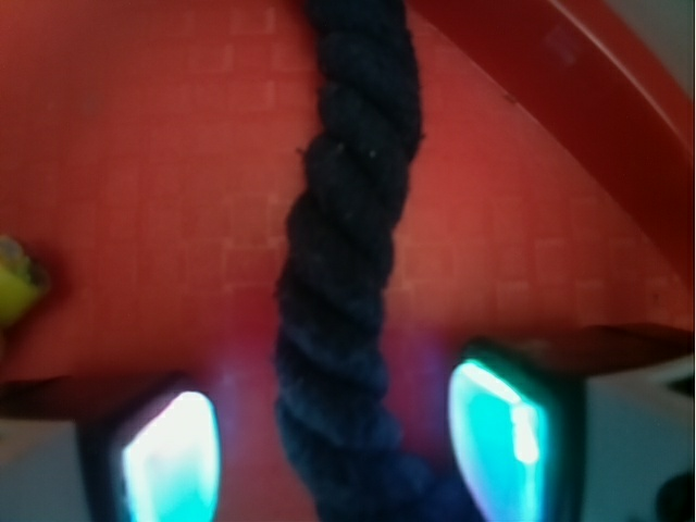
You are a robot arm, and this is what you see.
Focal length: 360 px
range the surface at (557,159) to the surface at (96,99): 9 cm
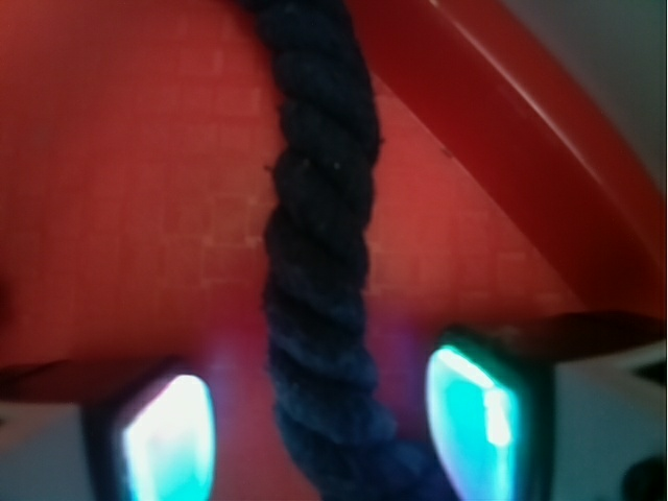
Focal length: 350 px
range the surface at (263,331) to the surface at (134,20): 7 cm
